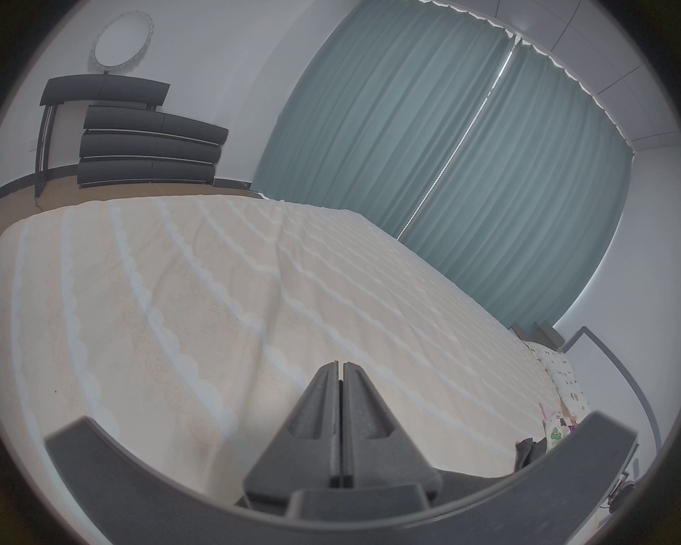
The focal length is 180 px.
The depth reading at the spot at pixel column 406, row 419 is 16.2 centimetres.
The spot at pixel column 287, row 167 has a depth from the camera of 160.1 centimetres.
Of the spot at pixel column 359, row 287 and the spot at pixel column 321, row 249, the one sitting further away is the spot at pixel column 321, row 249.
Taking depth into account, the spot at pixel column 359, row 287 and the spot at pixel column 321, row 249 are 12.5 centimetres apart.
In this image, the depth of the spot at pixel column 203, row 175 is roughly 131.5 centimetres.
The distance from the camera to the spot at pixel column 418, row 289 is 52.6 centimetres.
